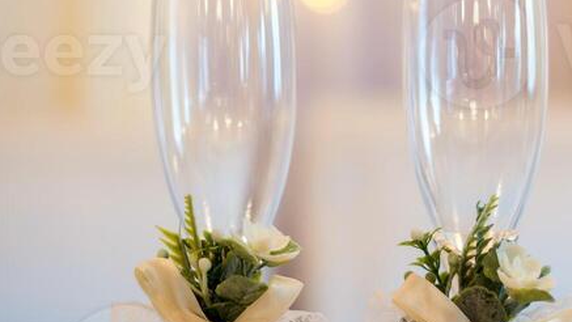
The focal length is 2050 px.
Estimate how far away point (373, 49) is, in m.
1.07
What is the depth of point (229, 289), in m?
0.68
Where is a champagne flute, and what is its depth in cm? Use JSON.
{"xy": [477, 139], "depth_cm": 67.9}
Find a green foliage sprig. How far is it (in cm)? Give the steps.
Pixel: (479, 275)
Edges: (402, 245), (549, 289)
Apparent size = sqrt((549 - 402)**2 + (289 - 245)**2) = 153 px
Actual size ~ 5.1 cm
Depth = focal length * actual size / apparent size = 2050 * 5.1 / 153 = 68.3 cm
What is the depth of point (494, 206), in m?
0.68
